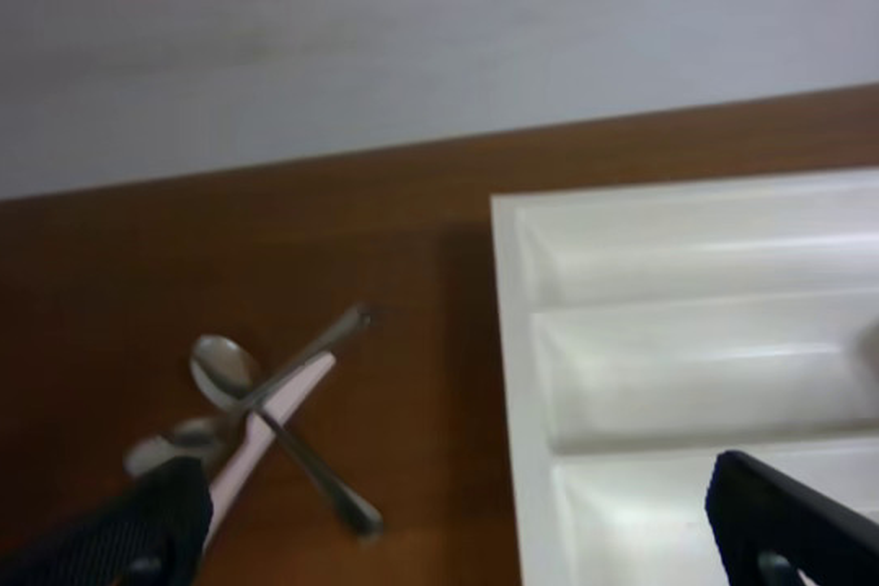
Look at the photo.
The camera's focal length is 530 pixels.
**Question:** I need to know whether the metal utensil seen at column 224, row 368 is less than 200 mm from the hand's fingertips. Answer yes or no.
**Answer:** No.

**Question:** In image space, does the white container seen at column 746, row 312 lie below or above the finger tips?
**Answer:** Above.

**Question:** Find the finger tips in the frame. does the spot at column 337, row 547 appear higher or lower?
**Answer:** Lower.

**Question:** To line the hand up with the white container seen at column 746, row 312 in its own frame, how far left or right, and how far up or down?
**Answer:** Right by 17.5 cm / down by 8.1 cm.

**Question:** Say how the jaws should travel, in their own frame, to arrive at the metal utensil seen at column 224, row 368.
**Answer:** Left by 16.6 cm / down by 13.5 cm / forward by 23.7 cm.

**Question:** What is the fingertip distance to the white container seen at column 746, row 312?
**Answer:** About 29.1 cm.

